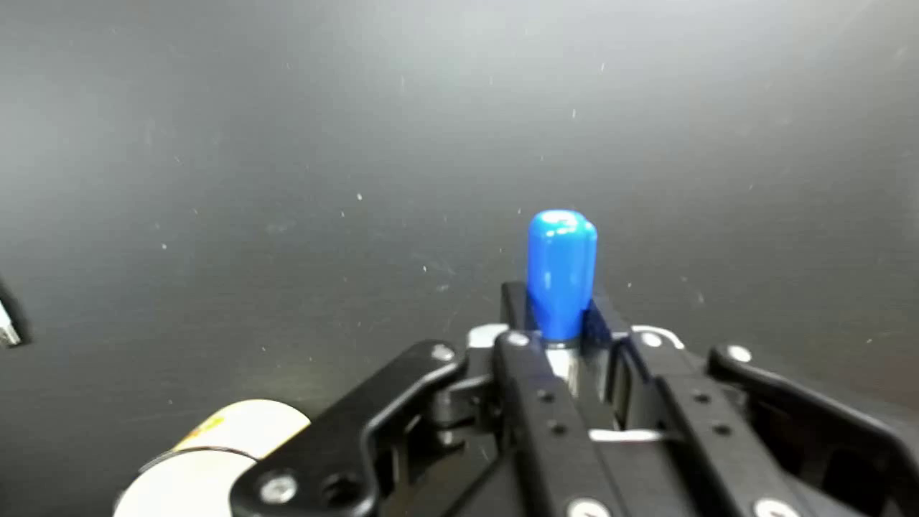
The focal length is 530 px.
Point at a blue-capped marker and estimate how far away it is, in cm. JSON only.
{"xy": [563, 232], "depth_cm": 14.7}
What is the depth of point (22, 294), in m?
0.31
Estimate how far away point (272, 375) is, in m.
0.33
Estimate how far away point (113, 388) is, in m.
0.32
